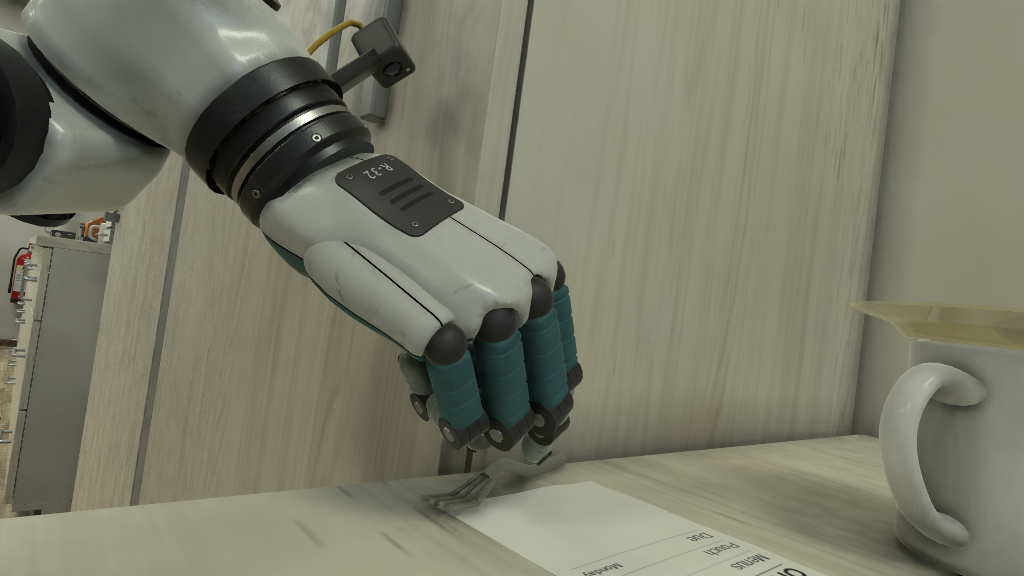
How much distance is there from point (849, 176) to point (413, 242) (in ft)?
1.849

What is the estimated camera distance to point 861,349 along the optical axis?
65.5cm

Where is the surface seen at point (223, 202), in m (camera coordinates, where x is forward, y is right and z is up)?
(0.709, -0.349, 0.104)

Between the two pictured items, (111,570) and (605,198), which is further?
(605,198)

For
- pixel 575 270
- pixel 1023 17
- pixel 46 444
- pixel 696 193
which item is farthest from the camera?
pixel 46 444

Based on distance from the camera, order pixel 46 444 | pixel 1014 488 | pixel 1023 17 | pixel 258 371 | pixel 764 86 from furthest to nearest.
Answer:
1. pixel 46 444
2. pixel 1023 17
3. pixel 258 371
4. pixel 764 86
5. pixel 1014 488

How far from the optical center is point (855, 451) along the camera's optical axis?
517 millimetres

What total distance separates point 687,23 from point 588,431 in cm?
29.1

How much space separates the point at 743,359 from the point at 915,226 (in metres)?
0.304

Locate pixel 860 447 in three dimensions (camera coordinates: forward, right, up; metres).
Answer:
(0.543, 0.323, -0.148)

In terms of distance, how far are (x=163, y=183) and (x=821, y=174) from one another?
1.051 metres

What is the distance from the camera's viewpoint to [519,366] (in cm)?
21.2

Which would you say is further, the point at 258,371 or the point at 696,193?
the point at 258,371

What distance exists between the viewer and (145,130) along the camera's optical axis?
0.221 metres

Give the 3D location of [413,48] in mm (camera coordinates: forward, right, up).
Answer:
(382, -64, 156)

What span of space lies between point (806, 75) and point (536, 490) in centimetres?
46.2

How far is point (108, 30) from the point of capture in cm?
20.1

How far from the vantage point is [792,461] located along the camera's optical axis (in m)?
0.435

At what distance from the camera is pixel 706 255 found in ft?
1.465

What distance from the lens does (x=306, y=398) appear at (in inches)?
17.50

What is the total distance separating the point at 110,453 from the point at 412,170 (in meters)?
1.223

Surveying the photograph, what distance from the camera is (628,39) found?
1.229ft

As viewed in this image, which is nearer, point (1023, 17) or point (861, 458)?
point (861, 458)
